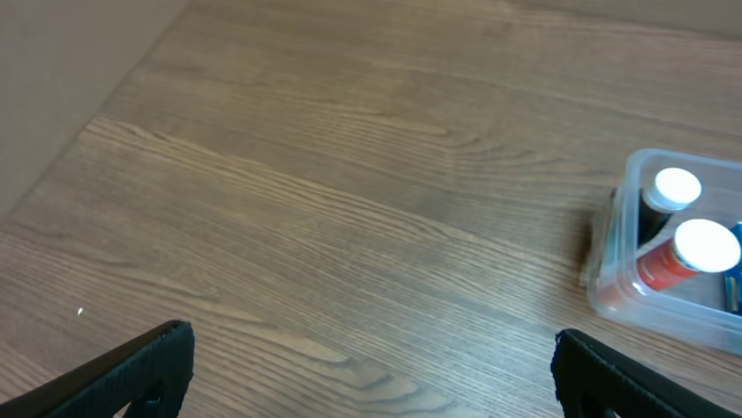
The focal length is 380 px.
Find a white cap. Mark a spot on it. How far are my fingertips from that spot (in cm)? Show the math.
Where the fingertips would meet: at (369, 344), depth ≈ 9.5 cm
White cap: at (704, 243), depth ≈ 23.0 cm
Ahead = object depth − fingertip depth = 23.0 − 9.5 = 13.5 cm
Right of the fingertips ≈ 20.6 cm
Down from the fingertips ≈ -1.4 cm
Straight-line distance = √(ahead² + right² + down²) = √(13.5² + 20.6² + (-1.4)²) = 24.7 cm
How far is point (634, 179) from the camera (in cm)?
30.0
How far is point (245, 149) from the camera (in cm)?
46.8
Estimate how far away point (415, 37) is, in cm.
53.3
